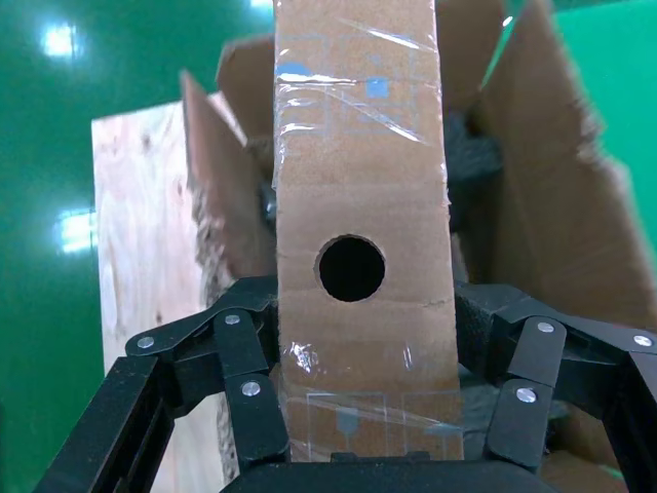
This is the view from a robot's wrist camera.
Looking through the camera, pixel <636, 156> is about 499 mm away.
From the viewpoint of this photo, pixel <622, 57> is 519 mm away.
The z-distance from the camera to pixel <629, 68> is 516 mm.
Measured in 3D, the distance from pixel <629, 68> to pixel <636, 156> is 107 mm.
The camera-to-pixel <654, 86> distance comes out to 510 mm.
